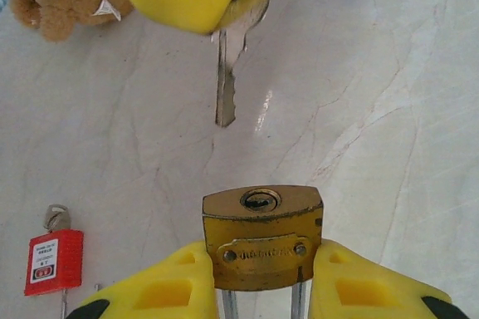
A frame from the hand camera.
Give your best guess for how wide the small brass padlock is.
3.0 cm or so.
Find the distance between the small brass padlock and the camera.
It's roughly 7.8 cm from the lens.
